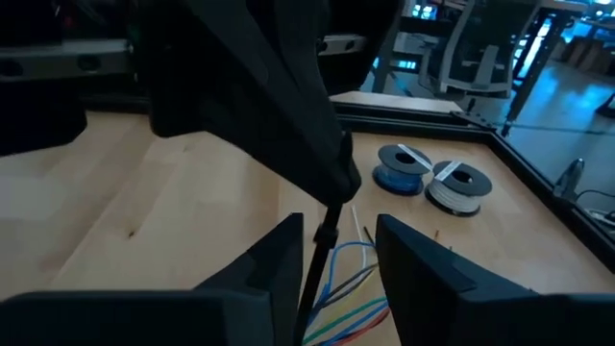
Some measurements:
Assuming the camera doesn't move, which way should the white label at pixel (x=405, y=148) be pushed sideways so it sits in the horizontal centre of the image?
Left.
Hey, quick question: would the blue spool be narrow enough for the gripper if the fingers open to 3.1 cm?
No.
As the camera sees it, how much left or right, up or down, and forward or back does the white label at pixel (x=405, y=148) need to travel to get to the blue spool at pixel (x=398, y=174)? (in cm)
Left: 1.8 cm / down: 3.4 cm / back: 3.3 cm.
